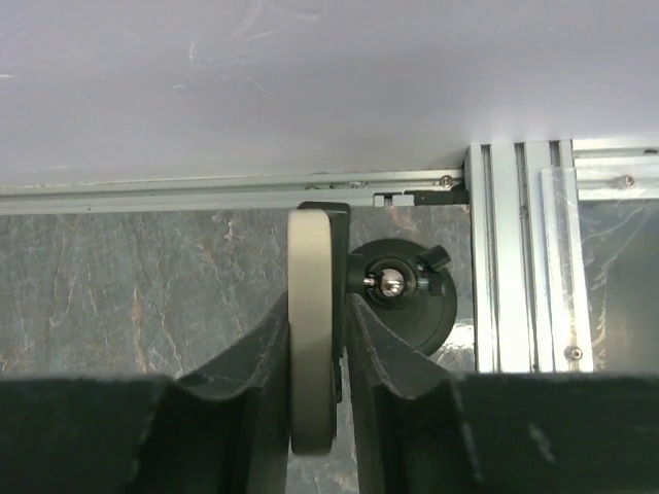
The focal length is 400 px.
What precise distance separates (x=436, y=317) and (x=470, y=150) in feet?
0.528

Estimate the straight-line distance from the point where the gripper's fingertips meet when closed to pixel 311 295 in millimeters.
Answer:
38

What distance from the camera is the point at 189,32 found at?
0.242 m

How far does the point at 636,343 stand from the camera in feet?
1.035

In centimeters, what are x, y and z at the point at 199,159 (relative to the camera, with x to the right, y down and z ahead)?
(-13.3, -9.2, 41.6)

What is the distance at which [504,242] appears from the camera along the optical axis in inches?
13.86

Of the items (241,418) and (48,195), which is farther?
(48,195)

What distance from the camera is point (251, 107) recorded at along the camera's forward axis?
1.057 ft

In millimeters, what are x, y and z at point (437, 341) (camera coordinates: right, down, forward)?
(91, 78, 335)

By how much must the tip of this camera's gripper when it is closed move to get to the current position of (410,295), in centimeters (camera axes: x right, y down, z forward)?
(7.0, 1.9, 18.5)

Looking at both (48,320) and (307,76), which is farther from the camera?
(48,320)

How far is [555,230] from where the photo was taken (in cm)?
34.5

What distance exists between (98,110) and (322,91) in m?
0.190

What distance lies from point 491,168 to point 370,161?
115 millimetres

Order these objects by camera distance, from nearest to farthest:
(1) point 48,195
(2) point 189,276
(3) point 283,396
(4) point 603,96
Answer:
(3) point 283,396 < (4) point 603,96 < (2) point 189,276 < (1) point 48,195

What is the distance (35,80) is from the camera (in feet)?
0.965

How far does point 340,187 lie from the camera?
423 millimetres

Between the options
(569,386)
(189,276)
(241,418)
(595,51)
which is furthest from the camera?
(189,276)

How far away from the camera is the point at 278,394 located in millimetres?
96

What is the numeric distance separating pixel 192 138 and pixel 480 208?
0.273m

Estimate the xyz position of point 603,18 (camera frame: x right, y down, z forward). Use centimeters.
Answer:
(15.5, -12.9, 22.4)

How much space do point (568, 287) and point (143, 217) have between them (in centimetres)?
41.8

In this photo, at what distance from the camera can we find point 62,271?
44.0cm

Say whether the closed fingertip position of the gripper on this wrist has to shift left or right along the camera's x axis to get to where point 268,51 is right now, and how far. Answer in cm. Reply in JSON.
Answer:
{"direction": "left", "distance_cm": 3.6}

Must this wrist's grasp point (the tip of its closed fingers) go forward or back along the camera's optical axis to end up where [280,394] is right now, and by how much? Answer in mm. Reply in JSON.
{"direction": "back", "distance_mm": 49}

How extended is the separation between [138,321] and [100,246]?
9.9 centimetres
